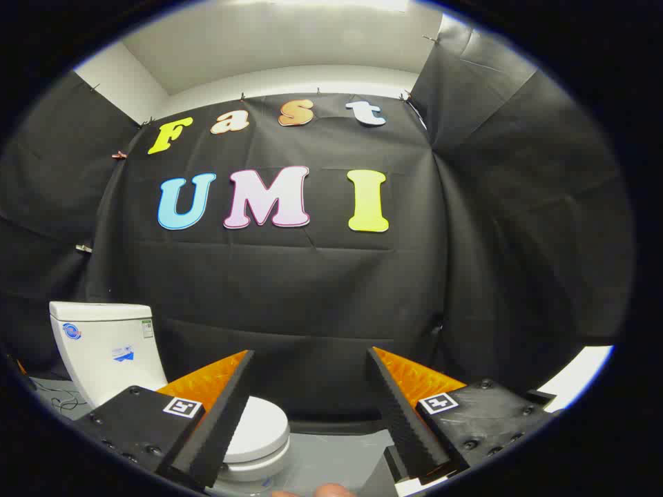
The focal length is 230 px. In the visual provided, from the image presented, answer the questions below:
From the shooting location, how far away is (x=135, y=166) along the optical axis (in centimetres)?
105.0

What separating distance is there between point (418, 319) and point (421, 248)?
0.324 metres

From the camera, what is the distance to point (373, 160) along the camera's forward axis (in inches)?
39.92

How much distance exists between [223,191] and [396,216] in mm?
797

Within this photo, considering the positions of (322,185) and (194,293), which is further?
(322,185)

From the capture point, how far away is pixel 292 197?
0.929 metres

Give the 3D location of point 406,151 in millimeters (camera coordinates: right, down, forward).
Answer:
(403, -585, 1048)

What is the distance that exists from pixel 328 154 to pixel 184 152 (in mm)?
887

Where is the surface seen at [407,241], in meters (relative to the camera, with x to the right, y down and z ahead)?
(0.312, -0.033, 0.888)

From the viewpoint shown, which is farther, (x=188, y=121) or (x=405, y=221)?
(x=188, y=121)

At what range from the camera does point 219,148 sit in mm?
1048

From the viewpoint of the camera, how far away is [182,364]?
0.687m

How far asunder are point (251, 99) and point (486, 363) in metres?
2.121

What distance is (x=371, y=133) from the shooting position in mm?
1081

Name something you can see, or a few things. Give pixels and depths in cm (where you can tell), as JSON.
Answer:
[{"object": "black cloth wall", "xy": [292, 290], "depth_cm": 80.2}, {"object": "toilet tank", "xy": [94, 376]}]

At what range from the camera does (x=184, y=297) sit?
79.4cm

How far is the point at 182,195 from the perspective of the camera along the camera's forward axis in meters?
0.963
